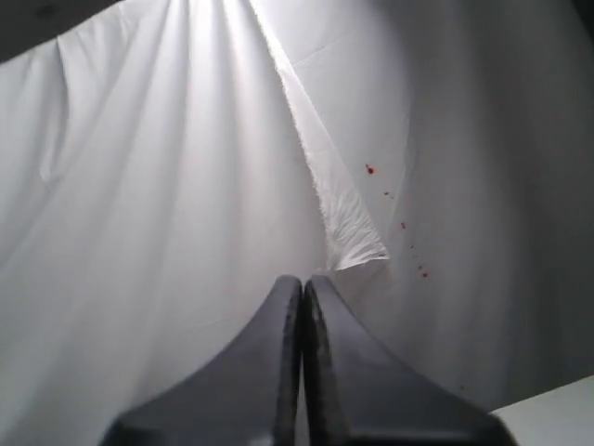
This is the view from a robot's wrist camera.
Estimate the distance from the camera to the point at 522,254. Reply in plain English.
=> Measured from the camera, the point at 522,254 is 95.8 cm away.
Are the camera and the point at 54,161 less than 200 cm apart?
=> Yes.
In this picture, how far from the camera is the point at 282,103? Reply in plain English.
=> In camera coordinates, the point at 282,103 has a depth of 93.7 cm.
